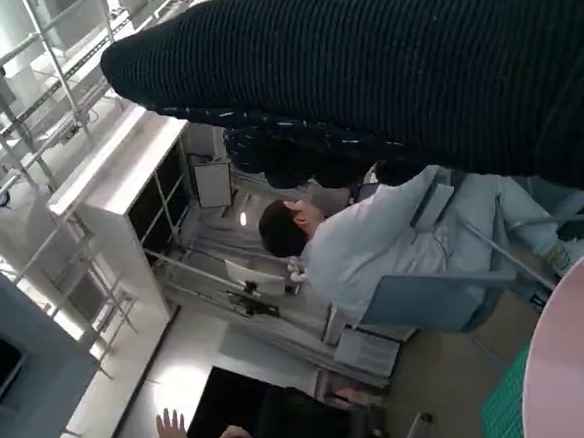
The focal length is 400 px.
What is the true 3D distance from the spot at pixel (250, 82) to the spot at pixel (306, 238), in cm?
Straight line: 117.5 cm.

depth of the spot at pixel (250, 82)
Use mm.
The camera is 81 mm from the spot at pixel (250, 82).

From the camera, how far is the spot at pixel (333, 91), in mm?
Its depth is about 76 mm.

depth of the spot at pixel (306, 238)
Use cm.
Estimated at 125.1 cm.

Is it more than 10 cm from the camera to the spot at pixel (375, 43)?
Nope

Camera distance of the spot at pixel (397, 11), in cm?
7.0 cm from the camera.

